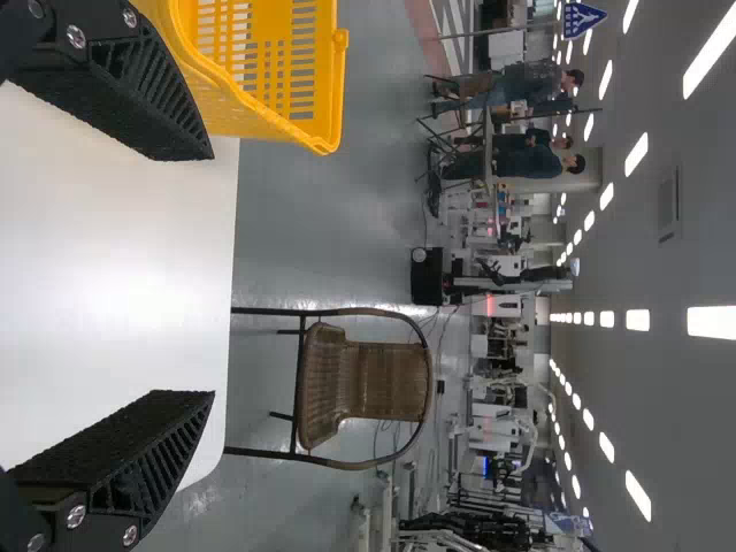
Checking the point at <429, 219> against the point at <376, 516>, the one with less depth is the point at <376, 516>.
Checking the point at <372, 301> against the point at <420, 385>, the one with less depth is the point at <420, 385>.
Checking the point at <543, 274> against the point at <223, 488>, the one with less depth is the point at <223, 488>.
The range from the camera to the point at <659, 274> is 5.12 m.
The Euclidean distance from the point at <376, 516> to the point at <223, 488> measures 2.07 m.
